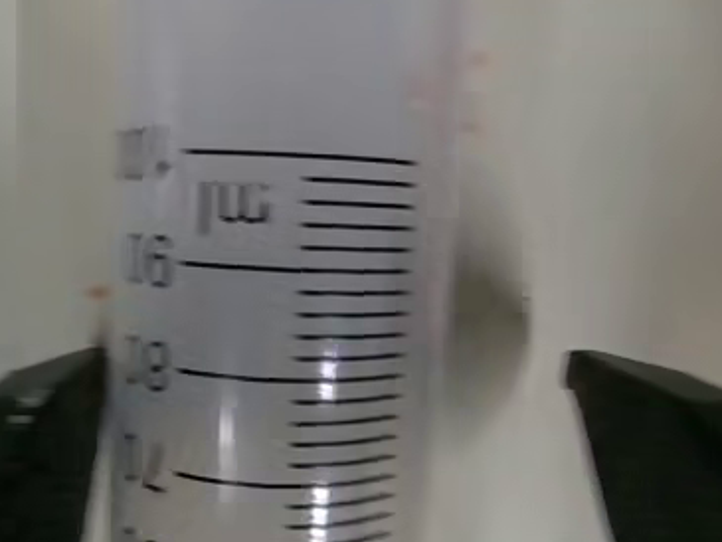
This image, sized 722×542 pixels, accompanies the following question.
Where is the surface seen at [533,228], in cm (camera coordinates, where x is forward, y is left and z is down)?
(11.6, -2.4, -0.6)

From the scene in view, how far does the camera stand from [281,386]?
0.082m

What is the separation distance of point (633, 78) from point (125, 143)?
0.245ft

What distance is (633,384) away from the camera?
0.089 m

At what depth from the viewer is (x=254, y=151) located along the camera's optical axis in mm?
80

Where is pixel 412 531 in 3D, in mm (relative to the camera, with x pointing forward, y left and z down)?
(92, -6, 31)

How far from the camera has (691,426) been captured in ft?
0.258

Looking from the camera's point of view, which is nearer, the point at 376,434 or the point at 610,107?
the point at 376,434

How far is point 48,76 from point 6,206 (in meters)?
0.018

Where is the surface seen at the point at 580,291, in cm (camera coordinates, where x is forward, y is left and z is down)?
(11.9, -3.2, 0.3)

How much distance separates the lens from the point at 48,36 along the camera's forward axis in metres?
0.102

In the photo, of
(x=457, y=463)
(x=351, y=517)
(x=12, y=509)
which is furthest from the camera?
(x=457, y=463)

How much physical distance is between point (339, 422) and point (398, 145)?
0.099ft

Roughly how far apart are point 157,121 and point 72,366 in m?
0.028

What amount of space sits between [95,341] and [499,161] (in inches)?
2.44

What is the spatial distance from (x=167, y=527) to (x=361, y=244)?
39mm

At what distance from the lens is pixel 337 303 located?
8.2 centimetres

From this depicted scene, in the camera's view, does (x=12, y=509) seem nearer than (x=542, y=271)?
Yes

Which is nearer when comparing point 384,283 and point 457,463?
point 384,283

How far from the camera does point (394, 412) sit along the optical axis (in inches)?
3.43

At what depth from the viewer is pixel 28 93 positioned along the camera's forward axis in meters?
0.101

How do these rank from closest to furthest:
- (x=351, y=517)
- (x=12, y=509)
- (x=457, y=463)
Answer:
(x=12, y=509)
(x=351, y=517)
(x=457, y=463)

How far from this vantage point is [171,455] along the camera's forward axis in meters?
0.085
